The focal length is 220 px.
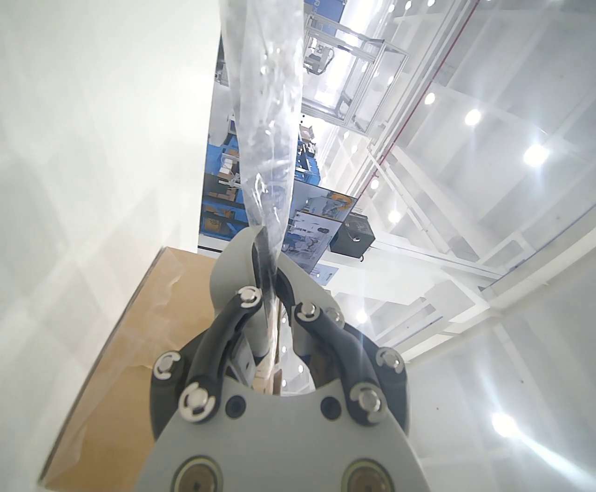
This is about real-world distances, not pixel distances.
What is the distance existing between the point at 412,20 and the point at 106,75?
18.693 ft

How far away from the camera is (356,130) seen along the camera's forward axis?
9.723 ft

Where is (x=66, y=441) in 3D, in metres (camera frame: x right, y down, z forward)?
(-0.156, 0.137, 0.139)

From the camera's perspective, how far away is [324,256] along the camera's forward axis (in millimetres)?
3681

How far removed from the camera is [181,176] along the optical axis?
0.288 meters

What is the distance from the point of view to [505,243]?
400.3 centimetres

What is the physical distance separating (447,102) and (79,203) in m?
6.375

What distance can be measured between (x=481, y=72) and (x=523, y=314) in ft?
14.270

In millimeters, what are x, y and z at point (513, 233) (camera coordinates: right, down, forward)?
(4234, -315, 3870)

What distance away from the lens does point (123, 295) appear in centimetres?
20.4

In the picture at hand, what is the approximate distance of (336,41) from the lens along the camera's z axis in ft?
8.029

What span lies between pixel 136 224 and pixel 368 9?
4.819 metres

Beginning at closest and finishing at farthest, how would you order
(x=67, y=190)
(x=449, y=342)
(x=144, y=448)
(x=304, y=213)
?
(x=67, y=190), (x=144, y=448), (x=304, y=213), (x=449, y=342)

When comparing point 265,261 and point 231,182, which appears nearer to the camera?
point 265,261

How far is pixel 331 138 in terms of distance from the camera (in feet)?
20.612

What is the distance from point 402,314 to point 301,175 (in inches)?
148.17

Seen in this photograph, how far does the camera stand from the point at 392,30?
141.82 inches

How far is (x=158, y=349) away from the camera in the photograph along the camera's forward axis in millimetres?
201

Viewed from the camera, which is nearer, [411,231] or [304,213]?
[304,213]

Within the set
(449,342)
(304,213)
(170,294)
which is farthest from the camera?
(449,342)

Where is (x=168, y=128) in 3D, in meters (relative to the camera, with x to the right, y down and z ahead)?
(-0.111, -0.116, 0.207)

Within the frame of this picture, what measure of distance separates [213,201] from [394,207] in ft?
14.513
